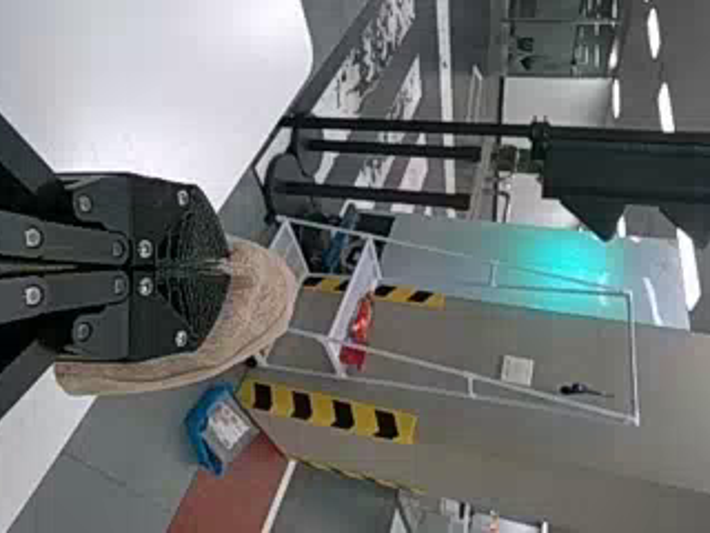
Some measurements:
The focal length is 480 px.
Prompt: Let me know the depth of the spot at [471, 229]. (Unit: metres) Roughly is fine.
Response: 2.6 m.

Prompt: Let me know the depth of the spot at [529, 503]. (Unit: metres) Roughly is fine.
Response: 2.1 m.

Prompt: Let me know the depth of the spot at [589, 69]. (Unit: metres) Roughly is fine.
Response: 8.9 m.

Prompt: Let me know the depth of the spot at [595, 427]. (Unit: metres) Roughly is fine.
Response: 1.7 m.

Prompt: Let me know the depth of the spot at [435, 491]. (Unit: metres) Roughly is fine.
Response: 2.4 m.

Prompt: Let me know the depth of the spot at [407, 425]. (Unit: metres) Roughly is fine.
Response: 1.9 m.

